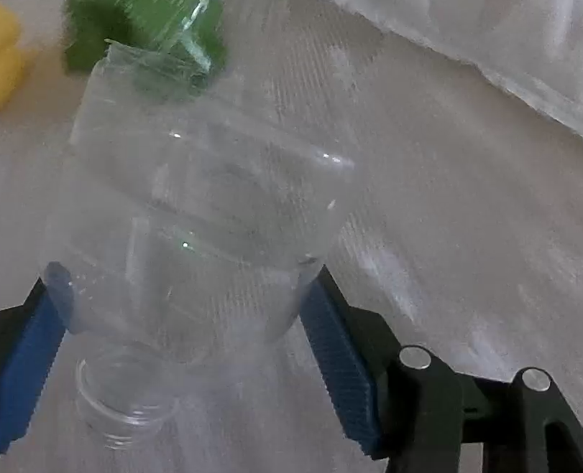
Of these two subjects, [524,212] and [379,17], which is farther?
[379,17]

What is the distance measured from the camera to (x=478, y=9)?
0.478 ft

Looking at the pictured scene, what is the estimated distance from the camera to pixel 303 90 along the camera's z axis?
169 mm

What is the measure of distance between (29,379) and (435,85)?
155mm

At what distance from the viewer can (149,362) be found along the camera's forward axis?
130 mm

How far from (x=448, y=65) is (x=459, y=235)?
6.2 centimetres

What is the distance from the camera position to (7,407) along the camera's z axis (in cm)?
6.2

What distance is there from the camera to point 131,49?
0.18m

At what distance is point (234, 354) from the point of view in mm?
128

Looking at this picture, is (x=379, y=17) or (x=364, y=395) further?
(x=379, y=17)

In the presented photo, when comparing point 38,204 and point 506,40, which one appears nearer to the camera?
point 506,40

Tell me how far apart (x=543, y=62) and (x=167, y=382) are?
170mm

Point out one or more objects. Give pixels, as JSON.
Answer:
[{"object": "clear plastic bottle", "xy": [195, 210]}]

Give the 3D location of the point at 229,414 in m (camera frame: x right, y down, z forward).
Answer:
(-0.020, 0.067, 0.156)

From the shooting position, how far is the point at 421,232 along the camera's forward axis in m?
0.15

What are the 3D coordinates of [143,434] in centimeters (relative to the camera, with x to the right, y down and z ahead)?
(-5.5, 8.4, 16.3)

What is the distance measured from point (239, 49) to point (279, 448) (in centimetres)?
16.3

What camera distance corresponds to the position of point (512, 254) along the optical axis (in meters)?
0.14
